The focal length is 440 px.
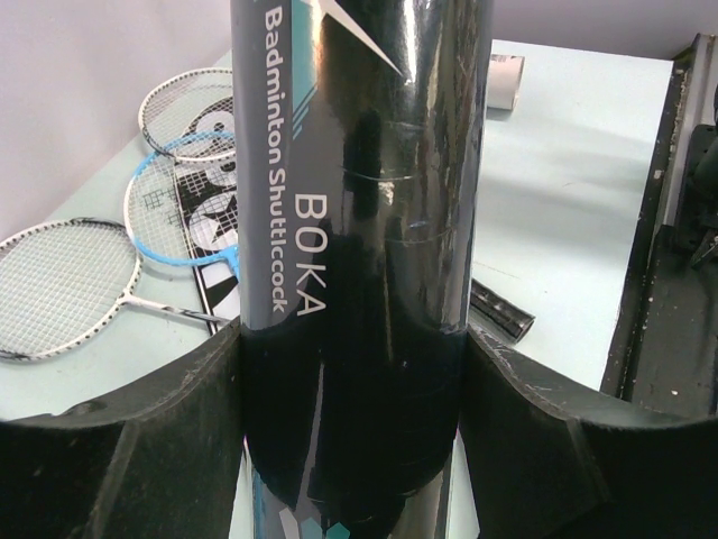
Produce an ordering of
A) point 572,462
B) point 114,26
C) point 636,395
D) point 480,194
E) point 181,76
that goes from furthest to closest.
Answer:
point 181,76 → point 114,26 → point 480,194 → point 636,395 → point 572,462

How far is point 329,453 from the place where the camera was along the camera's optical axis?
4.19 inches

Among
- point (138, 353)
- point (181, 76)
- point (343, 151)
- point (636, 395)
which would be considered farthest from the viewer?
point (181, 76)

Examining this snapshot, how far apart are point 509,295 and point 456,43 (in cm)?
37.5

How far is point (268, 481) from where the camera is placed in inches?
4.64

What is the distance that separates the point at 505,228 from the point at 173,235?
386 mm

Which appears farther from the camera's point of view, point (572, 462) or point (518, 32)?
point (518, 32)

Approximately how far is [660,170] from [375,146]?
548mm

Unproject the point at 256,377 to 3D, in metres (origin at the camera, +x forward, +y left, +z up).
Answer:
(0.113, 0.028, -0.027)

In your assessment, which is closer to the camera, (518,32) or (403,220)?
(403,220)

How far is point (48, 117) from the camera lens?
0.570 m

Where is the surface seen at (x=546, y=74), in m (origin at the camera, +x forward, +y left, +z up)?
(0.626, -0.265, 0.285)

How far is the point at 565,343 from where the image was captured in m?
0.404

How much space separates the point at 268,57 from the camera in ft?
0.300

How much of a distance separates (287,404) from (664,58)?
0.818 m

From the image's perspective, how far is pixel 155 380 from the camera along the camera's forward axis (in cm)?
9.0

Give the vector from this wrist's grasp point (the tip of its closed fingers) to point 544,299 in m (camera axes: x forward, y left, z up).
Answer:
(0.281, -0.181, -0.008)

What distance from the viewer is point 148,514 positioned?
0.230 feet

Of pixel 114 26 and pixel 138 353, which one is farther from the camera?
pixel 114 26

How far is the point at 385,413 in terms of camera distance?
104mm

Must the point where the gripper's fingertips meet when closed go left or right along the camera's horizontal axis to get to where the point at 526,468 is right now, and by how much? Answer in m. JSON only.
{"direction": "right", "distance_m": 0.032}

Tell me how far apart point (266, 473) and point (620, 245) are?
45.6cm

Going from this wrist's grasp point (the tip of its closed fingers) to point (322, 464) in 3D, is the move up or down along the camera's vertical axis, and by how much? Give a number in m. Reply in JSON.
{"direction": "down", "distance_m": 0.029}

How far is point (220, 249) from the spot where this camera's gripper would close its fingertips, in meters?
0.393

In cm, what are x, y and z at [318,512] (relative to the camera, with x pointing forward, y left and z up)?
(11.1, 1.1, -6.1)

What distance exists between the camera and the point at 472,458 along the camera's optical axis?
119 millimetres
